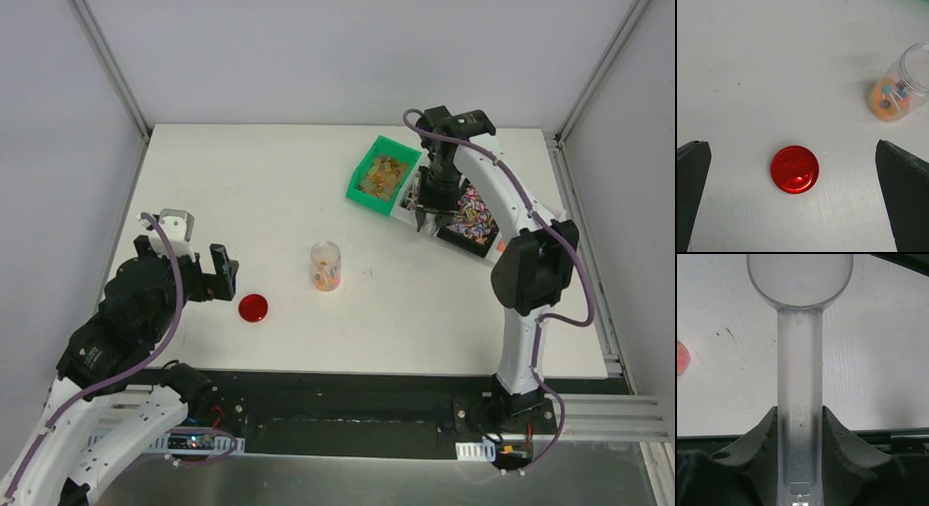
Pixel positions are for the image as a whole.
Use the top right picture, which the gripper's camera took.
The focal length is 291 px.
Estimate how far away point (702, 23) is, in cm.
46.9
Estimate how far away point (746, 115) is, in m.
0.422
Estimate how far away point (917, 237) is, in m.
0.099
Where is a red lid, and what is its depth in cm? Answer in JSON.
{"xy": [795, 170], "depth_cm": 39.1}
